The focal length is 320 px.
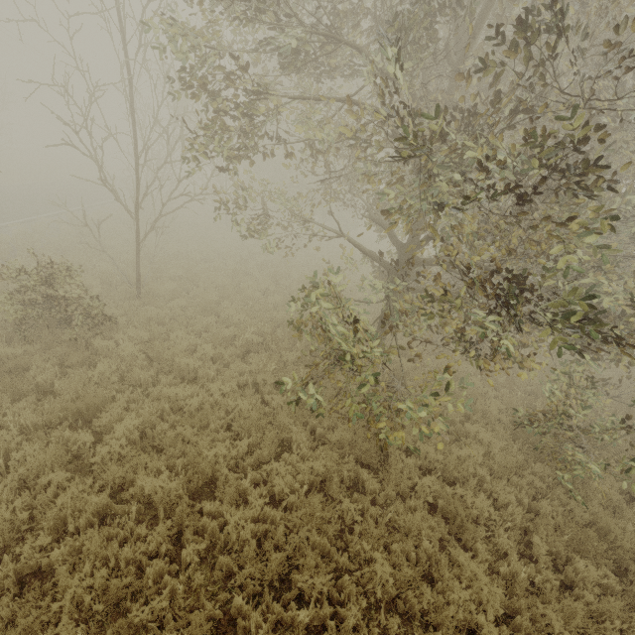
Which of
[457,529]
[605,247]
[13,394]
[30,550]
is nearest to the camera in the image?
[605,247]

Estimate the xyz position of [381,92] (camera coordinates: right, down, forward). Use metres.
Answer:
(0.86, -3.02, 4.27)

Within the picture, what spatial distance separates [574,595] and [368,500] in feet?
11.4

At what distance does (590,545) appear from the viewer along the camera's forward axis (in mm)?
5512

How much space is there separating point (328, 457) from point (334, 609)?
7.26ft

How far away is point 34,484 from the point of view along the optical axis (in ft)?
17.0

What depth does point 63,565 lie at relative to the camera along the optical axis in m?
4.39

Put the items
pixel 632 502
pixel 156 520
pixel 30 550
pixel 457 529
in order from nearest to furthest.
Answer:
pixel 30 550, pixel 156 520, pixel 457 529, pixel 632 502

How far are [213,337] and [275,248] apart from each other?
10.3 ft

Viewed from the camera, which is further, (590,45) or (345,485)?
(345,485)

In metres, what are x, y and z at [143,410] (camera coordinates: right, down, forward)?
(-3.68, 1.96, 6.71)

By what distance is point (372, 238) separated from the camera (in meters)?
30.7

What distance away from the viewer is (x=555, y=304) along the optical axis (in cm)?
382

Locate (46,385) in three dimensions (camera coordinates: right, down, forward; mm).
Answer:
(-6066, 1519, 7098)

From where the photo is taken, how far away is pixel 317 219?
3241 centimetres

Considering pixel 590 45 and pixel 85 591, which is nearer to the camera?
pixel 85 591

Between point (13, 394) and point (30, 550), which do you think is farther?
point (13, 394)

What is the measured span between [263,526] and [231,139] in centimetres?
712

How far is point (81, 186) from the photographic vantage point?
93.8 feet

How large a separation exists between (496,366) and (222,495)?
192 inches

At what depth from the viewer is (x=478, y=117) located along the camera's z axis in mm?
3598

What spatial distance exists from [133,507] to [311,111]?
7372 millimetres
